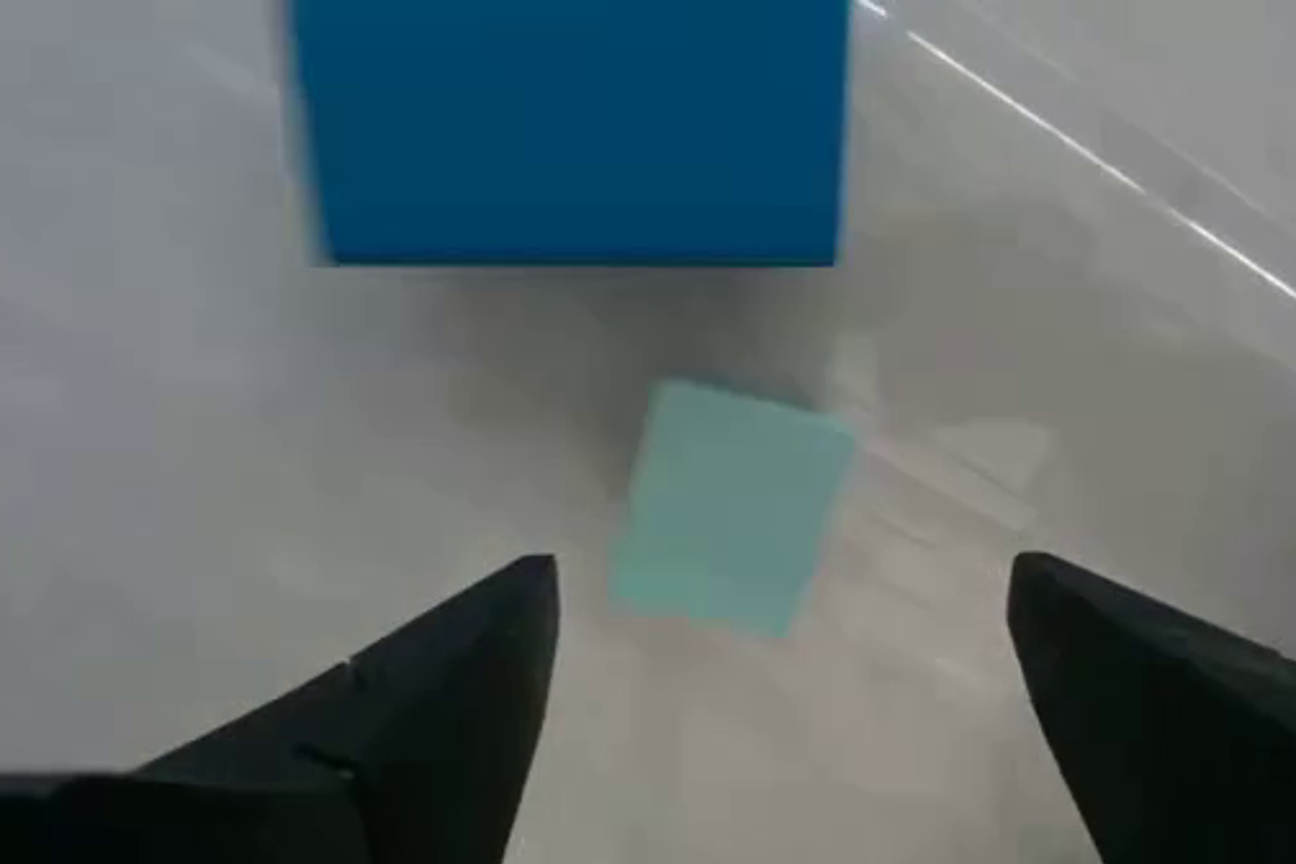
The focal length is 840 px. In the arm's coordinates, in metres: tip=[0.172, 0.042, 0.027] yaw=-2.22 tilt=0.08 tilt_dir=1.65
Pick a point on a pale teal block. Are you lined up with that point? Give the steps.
Pale teal block: at (731, 505)
Going straight down, the gripper lands at: (800, 516)
Error right in the picture ≈ -0.011 m
Error up in the picture ≈ 0.002 m
Picture right, in the arm's axes = (cos(yaw), sin(yaw)) = (cos(-2.22), sin(-2.22)) = (-0.605, -0.797)
Picture up, in the arm's axes = (-sin(yaw), cos(yaw)) = (0.797, -0.605)
Move = error right · picture right + error up · picture up = -0.011 · (-0.605, -0.797) + 0.002 · (0.797, -0.605) = (0.008, 0.008) m
Target = tip + move = (0.172, 0.042) + (0.008, 0.008) = (0.180, 0.050) m
Length of the move = √(0.008² + 0.008²) = 0.011 m
Lined up (within 0.02 m)? 0.011 < 0.02, so yes
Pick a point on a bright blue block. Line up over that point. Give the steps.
Bright blue block: at (572, 129)
Going straight down, the gripper lands at: (800, 516)
Error right in the picture ≈ -0.029 m
Error up in the picture ≈ 0.057 m
Picture right, in the arm's axes = (cos(yaw), sin(yaw)) = (cos(-2.22), sin(-2.22)) = (-0.605, -0.797)
Picture up, in the arm's axes = (-sin(yaw), cos(yaw)) = (0.797, -0.605)
Move = error right · picture right + error up · picture up = -0.029 · (-0.605, -0.797) + 0.057 · (0.797, -0.605) = (0.063, -0.011) m
Target = tip + move = (0.172, 0.042) + (0.063, -0.011) = (0.235, 0.031) m
Length of the move = √(0.063² + (-0.011)²) = 0.064 m
Already lined up (within 0.02 m)? 0.064 ≥ 0.02, so no
